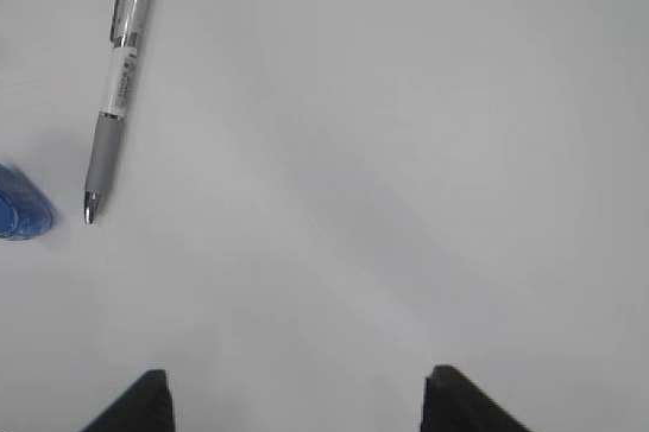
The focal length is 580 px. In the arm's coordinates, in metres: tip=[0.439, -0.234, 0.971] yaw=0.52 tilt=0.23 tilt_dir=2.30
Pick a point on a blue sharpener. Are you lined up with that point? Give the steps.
Blue sharpener: pixel (5, 202)
Where the gripper would land: (306, 240)
Error right in the picture ≈ -0.138 m
Error up in the picture ≈ 0.023 m
Picture right, in the arm's axes = (cos(yaw), sin(yaw)) = (cos(0.52), sin(0.52)) = (0.868, 0.497)
Picture up, in the arm's axes = (-sin(yaw), cos(yaw)) = (-0.497, 0.868)
Move = error right × picture right + error up × picture up = -0.138 × (0.868, 0.497) + 0.023 × (-0.497, 0.868) = (-0.131, -0.049) m
Goal = tip + move = (0.439, -0.234) + (-0.131, -0.049) = (0.308, -0.283) m
Distance to move = √((-0.131)² + (-0.049)²) = 0.140 m
Lined up (within 0.02 m)? 0.140 ≥ 0.02, so no
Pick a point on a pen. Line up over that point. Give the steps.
Pen: pixel (113, 107)
Where the gripper would land: (306, 240)
Error right in the picture ≈ -0.094 m
Error up in the picture ≈ 0.067 m
Picture right, in the arm's axes = (cos(yaw), sin(yaw)) = (cos(0.52), sin(0.52)) = (0.868, 0.497)
Picture up, in the arm's axes = (-sin(yaw), cos(yaw)) = (-0.497, 0.868)
Move = error right × picture right + error up × picture up = -0.094 × (0.868, 0.497) + 0.067 × (-0.497, 0.868) = (-0.115, 0.011) m
Goal = tip + move = (0.439, -0.234) + (-0.115, 0.011) = (0.324, -0.223) m
Distance to move = √((-0.115)² + 0.011²) = 0.116 m
Lined up to begin with (within 0.02 m)? 0.116 ≥ 0.02, so no
